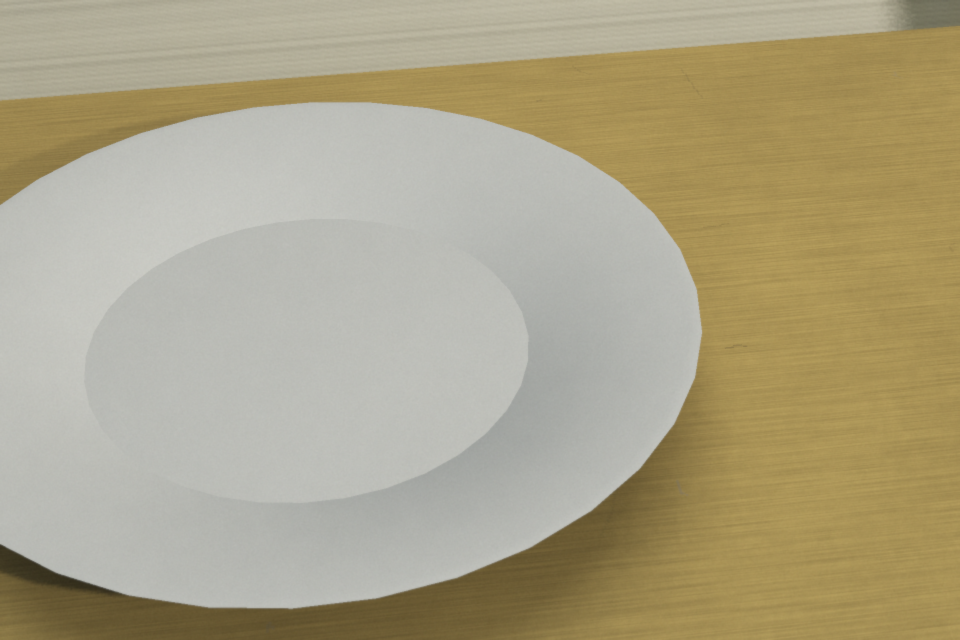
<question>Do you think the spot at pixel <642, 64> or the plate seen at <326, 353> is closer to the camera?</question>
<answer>the plate seen at <326, 353></answer>
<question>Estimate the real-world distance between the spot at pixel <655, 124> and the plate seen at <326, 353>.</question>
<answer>146 mm</answer>
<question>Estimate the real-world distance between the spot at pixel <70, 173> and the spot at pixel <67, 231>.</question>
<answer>23 mm</answer>
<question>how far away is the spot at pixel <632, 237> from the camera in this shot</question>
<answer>430 mm</answer>
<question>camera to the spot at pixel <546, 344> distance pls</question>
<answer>410 mm</answer>
